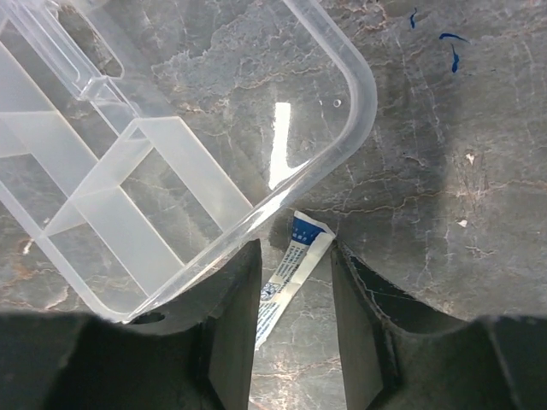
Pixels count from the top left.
**At what distance from the camera does point 336,169 appear, in centimetres? No need to be exact. Write numbers in words.**
fourteen centimetres

**Does the camera see point 36,286 from a shorter distance than point 437,161? (Y/N)**
N

**How far from the camera would you say point 434,160 is, in centimetres? No need to be exact. Write numbers in words.**
thirteen centimetres

**Report the depth value at point 416,199. In centimetres, please. No need to be exact. Write numbers in words.**
thirteen centimetres

**Determine the distance from point 36,286 to point 146,243. In centimetres, please. No need to be exact. Write numbers in words.**
nine centimetres

